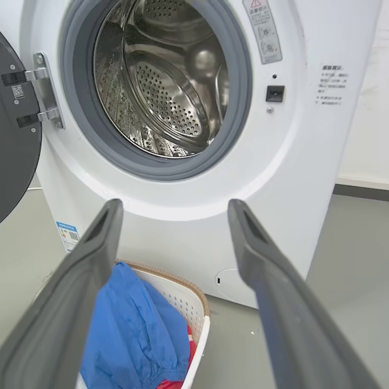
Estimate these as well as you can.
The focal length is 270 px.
Query: Which is nearest the camera out of the point at (29, 349) and the steel drum seen at (172, 81)?
[A] the steel drum seen at (172, 81) [B] the point at (29, 349)
Result: B
Query: Which is nearer in depth, the point at (343, 111) or the point at (260, 242)?
[A] the point at (343, 111) [B] the point at (260, 242)
Result: B
Query: What distance separates the point at (82, 292) from the camera?
[A] 15.3cm [B] 7.1cm
Result: B
Query: How much distance lies between the point at (82, 292) and the steel drum seen at (172, 81), point to point?
[A] 154.3cm [B] 79.2cm
Result: B
Query: What's the camera's distance to the point at (169, 324)?
[A] 10.8cm [B] 105.6cm [C] 23.0cm [D] 49.3cm
Result: D
Query: Where along the depth axis is the point at (252, 114), counting from the camera?
[A] 78.8cm [B] 39.9cm [C] 56.1cm
Result: B
Query: How far off is the point at (71, 350) from whoever took this picture?
[A] 6.2cm [B] 12.2cm
Result: A
Query: what's the real distance the point at (71, 350) to the point at (252, 114)
[A] 38.8cm [B] 58.7cm
Result: A
